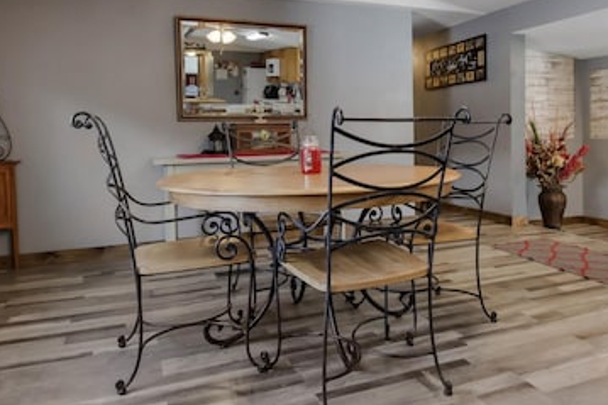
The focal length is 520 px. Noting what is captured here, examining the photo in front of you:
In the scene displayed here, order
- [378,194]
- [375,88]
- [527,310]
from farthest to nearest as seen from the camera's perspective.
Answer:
[375,88], [527,310], [378,194]

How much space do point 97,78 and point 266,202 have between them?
318cm

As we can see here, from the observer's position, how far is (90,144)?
180 inches

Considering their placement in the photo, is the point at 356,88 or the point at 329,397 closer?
the point at 329,397

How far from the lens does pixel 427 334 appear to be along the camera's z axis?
2.67m

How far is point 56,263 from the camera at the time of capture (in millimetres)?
4560

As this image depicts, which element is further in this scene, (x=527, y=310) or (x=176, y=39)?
(x=176, y=39)

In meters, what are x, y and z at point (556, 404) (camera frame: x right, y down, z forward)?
(0.96, 0.76, 1.93)

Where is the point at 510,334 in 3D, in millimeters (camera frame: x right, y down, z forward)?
(1057, 666, 2580)

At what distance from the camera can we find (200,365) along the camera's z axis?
2.49 metres

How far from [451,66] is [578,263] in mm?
3162

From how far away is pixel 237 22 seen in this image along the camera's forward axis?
4749 mm

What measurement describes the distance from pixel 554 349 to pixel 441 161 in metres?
1.16

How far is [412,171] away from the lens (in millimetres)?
2655

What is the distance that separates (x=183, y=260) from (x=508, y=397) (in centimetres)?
147

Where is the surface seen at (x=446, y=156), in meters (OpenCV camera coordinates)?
(0.56, -0.18, 1.94)

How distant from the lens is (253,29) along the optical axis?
4.79 metres

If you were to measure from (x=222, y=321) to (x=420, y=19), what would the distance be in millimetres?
4259

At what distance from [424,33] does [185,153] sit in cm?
371

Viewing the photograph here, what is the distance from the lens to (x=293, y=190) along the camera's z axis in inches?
78.6

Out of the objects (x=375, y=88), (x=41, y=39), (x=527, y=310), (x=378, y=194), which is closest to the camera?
(x=378, y=194)

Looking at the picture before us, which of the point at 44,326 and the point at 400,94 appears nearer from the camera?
the point at 44,326

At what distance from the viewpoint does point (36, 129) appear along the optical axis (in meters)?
4.47
